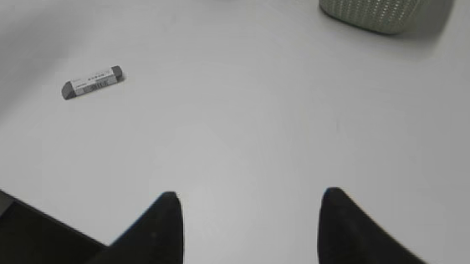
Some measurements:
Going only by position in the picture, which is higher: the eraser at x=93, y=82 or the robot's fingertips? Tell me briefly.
In the picture, the eraser at x=93, y=82 appears higher than the robot's fingertips.
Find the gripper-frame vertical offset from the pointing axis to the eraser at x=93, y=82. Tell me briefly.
The gripper should go 0.055 m down.
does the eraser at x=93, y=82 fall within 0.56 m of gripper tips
yes
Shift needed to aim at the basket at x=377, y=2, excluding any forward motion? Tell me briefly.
Roughly 0.150 m to the right and 0.018 m up.
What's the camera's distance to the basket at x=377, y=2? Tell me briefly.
Depth: 0.473 m.
